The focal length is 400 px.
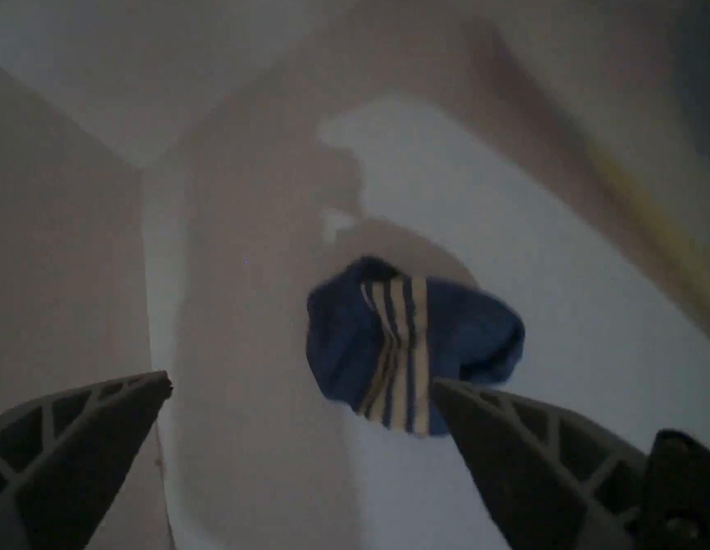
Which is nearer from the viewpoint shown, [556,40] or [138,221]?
[556,40]

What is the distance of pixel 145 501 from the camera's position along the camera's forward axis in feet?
0.918

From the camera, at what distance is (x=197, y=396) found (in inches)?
12.79

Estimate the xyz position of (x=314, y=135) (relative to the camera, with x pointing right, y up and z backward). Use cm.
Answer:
(-3.6, 13.7, -38.3)

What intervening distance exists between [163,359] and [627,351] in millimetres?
363

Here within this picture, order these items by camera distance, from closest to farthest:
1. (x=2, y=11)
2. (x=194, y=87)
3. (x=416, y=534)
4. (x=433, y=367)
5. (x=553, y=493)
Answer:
1. (x=553, y=493)
2. (x=433, y=367)
3. (x=416, y=534)
4. (x=2, y=11)
5. (x=194, y=87)

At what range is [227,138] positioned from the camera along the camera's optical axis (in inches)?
17.61

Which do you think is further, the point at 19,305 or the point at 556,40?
the point at 19,305

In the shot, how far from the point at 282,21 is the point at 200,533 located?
515 mm

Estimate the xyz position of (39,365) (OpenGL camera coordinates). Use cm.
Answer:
(-23.5, -7.0, -25.7)

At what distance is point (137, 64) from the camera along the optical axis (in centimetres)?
39.4

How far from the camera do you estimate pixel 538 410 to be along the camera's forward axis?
0.281ft

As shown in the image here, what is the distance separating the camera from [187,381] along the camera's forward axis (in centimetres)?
33.6

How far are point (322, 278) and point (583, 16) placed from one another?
24.5 cm

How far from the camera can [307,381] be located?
28.6cm

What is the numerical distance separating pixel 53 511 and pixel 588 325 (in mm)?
249

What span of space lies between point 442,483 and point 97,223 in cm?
39.9

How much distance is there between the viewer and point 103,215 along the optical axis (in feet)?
1.296

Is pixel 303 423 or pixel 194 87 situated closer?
pixel 303 423

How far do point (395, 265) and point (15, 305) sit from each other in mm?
292

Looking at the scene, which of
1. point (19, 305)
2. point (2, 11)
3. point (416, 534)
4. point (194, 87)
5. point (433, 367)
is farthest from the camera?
point (194, 87)

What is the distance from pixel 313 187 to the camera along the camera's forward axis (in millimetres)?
357

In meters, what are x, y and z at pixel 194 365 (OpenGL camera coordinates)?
(-0.141, -0.082, -0.339)
